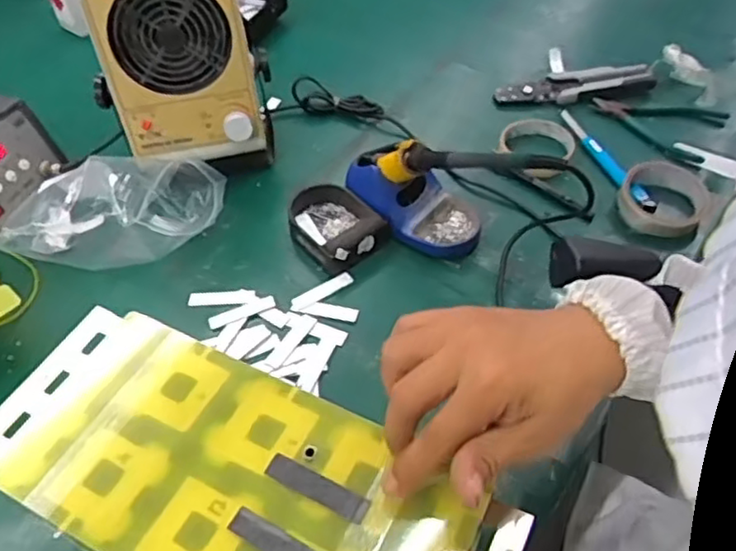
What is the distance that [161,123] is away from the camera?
66.9cm

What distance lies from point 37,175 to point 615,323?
24.78 inches

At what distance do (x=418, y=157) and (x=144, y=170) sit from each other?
289 millimetres

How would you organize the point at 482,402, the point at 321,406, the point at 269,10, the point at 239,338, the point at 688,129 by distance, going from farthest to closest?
the point at 269,10
the point at 688,129
the point at 239,338
the point at 321,406
the point at 482,402

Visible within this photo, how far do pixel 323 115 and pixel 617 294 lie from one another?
515mm

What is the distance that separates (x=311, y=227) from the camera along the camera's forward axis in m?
0.68

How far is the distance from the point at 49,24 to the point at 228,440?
863 millimetres

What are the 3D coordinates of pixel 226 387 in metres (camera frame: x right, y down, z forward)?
(-0.091, 0.072, 0.422)

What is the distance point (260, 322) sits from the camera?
621 millimetres

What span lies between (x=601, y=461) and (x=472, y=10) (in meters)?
0.68

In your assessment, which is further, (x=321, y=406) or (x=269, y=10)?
(x=269, y=10)

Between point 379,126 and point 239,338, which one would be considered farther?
point 379,126

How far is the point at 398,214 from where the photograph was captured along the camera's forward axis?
2.185 ft

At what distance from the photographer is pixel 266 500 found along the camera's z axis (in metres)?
0.38

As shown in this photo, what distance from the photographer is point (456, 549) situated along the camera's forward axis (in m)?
0.35

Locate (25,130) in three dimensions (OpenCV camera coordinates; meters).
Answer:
(-0.364, -0.154, 0.702)

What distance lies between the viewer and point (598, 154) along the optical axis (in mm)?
740

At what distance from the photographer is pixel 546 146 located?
75.8 cm

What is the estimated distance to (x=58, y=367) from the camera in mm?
439

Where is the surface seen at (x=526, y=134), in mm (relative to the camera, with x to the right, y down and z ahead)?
(185, -166, 772)

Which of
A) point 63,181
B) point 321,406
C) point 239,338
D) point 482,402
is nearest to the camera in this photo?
point 482,402

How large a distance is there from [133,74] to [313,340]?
1.021 ft

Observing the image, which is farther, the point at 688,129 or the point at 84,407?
the point at 688,129
